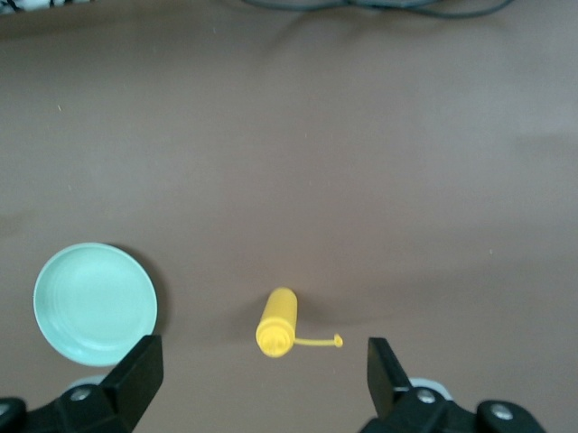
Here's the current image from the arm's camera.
If we only count the gripper's forward direction, how far is the yellow squeeze bottle from the fingertips in metres? Tell me briefly. 0.246m ahead.
Are the gripper and the yellow squeeze bottle aligned to within 0.05m? Return a boolean. false
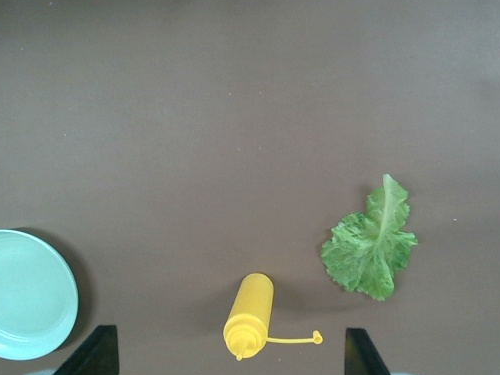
If we only count the gripper's forward direction, how far is the leaf from the fingertips in metres? Tell me briefly. 0.345m ahead.
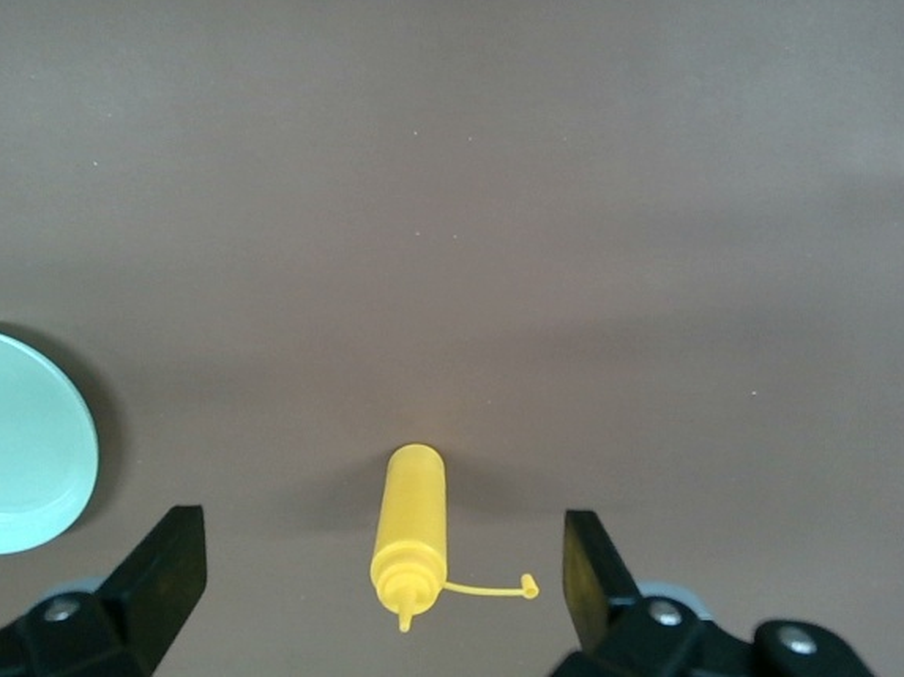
If we only count the gripper's forward direction, how far is the yellow squeeze bottle from the fingertips in metres? Tell me briefly. 0.193m ahead.
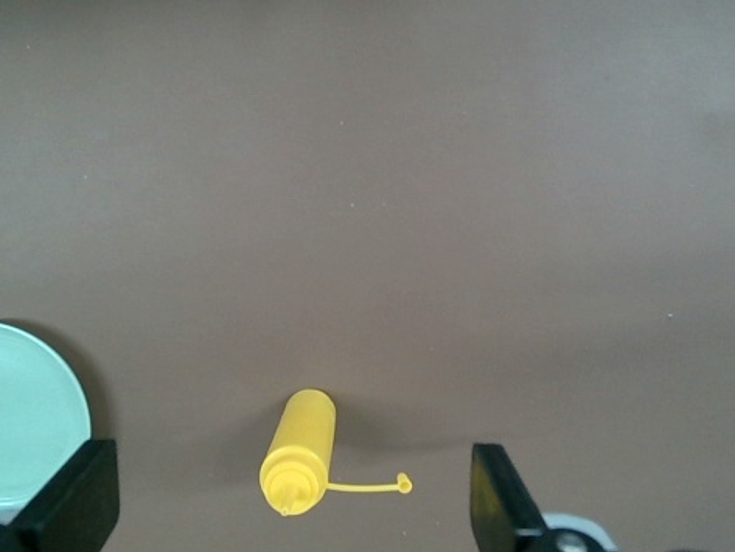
If we only count the gripper's forward direction, how far is the yellow squeeze bottle from the fingertips in metres? Tell me briefly. 0.230m ahead.
